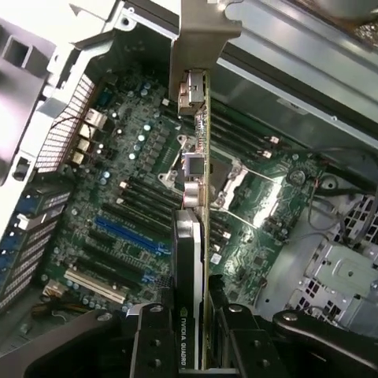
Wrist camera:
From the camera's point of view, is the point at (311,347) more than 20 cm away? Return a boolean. false
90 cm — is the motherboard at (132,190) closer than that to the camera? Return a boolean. true
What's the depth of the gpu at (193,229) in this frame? 13.6 cm
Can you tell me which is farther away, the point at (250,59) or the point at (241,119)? the point at (241,119)
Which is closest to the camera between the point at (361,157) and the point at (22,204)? the point at (22,204)
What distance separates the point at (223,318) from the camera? 10.4 cm
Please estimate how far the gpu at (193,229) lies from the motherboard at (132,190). 27.7 cm
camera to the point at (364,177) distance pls 41.0 cm
